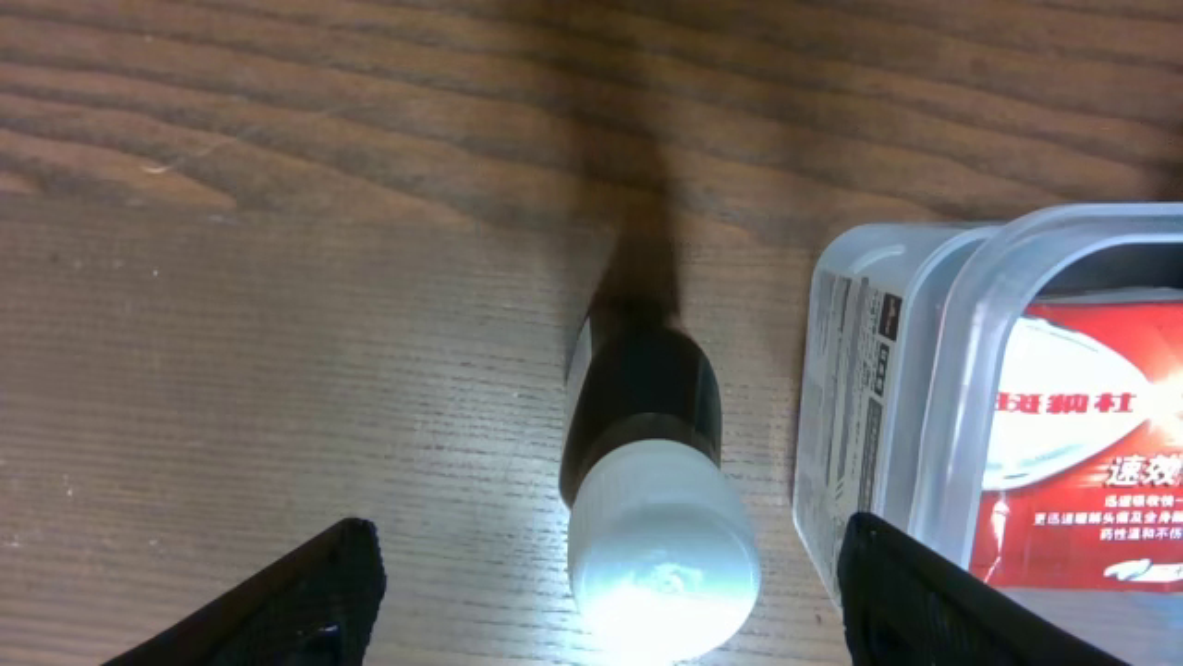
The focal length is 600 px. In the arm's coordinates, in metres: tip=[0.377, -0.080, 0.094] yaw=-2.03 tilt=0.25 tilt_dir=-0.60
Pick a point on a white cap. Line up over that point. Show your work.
White cap: at (662, 561)
Where the gripper would land: (590, 546)
Error right in the image ≈ 0.011 m
Error up in the image ≈ 0.003 m
Image right, in the arm's axes = (cos(yaw), sin(yaw)) = (cos(-2.03), sin(-2.03)) = (-0.443, -0.896)
Image up, in the arm's axes = (-sin(yaw), cos(yaw)) = (0.896, -0.443)
Move = error right * image right + error up * image up = 0.011 * (-0.443, -0.896) + 0.003 * (0.896, -0.443) = (-0.002, -0.011) m
Target = tip + move = (0.377, -0.080) + (-0.002, -0.011) = (0.375, -0.091) m
Length of the move = sqrt((-0.002)^2 + (-0.011)^2) = 0.011 m
Lined up before the move (within 0.02 m)? 0.011 < 0.02, so yes
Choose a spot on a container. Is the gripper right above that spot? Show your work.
Container: at (921, 295)
Where the gripper would land: (590, 546)
Error right in the image ≈ 0.068 m
Error up in the image ≈ 0.036 m
Image right, in the arm's axes = (cos(yaw), sin(yaw)) = (cos(-2.03), sin(-2.03)) = (-0.443, -0.896)
Image up, in the arm's axes = (-sin(yaw), cos(yaw)) = (0.896, -0.443)
Move = error right * image right + error up * image up = 0.068 * (-0.443, -0.896) + 0.036 * (0.896, -0.443) = (0.002, -0.077) m
Target = tip + move = (0.377, -0.080) + (0.002, -0.077) = (0.379, -0.157) m
Length of the move = sqrt(0.002^2 + (-0.077)^2) = 0.077 m
Lined up (within 0.02 m)? 0.077 >= 0.02, so no
